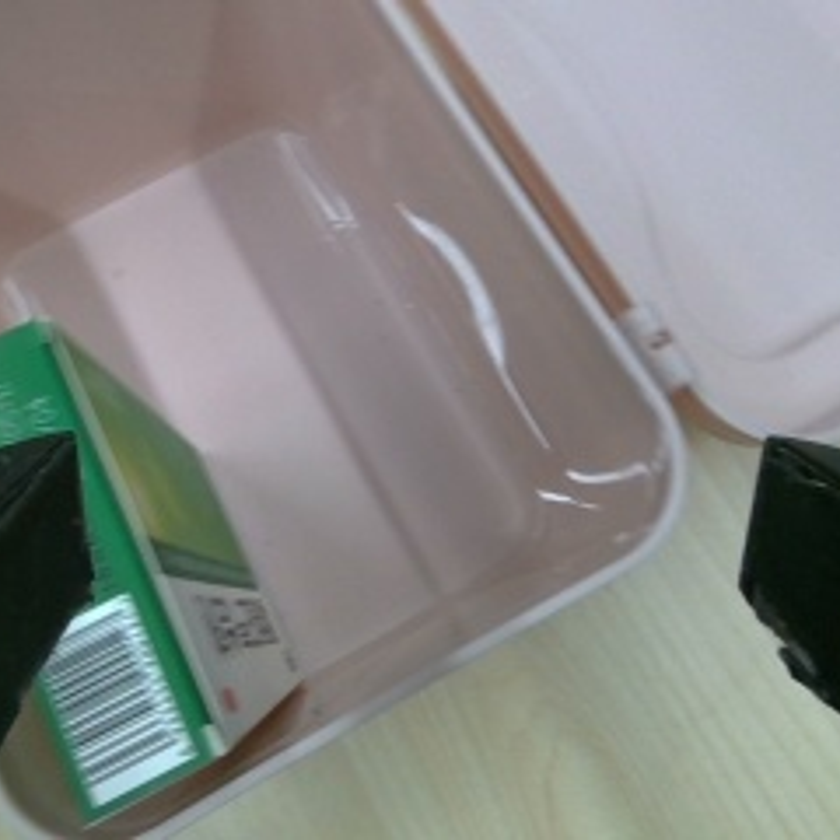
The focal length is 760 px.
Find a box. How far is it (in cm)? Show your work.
Pixel: (173, 663)
Edge pixels: (24, 328), (199, 763)
Size in pixels = sqrt((199 - 24)^2 + (763 - 328)^2) = 469 px
Real size: about 9.0 cm
Depth = focal length * real size / size in pixels = 760 * 9.0 / 469 = 14.6 cm
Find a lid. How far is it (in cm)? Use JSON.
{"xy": [810, 162], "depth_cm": 21.4}
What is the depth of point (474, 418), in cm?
29.0
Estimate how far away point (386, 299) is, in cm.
30.1
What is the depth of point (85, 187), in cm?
29.9
